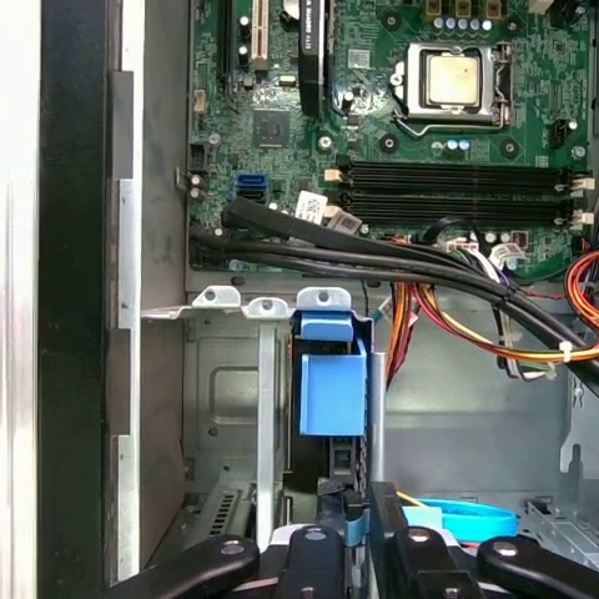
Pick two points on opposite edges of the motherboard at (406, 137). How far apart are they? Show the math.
Actual span ≈ 24.3 cm
Edge pixels: (190, 137), (587, 137)
Span in the image = 587 − 190 = 397 px
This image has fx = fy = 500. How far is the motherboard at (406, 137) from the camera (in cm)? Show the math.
Distance = focal length × actual span / span in the image = 500 × 24.3 / 397 = 30.6 cm
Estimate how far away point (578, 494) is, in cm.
31.1
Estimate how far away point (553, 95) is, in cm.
30.3
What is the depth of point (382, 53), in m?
0.30
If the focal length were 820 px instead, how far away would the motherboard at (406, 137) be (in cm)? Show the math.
Distance = focal length × actual span / span in the image = 820 × 24.3 / 397 = 50.2 cm
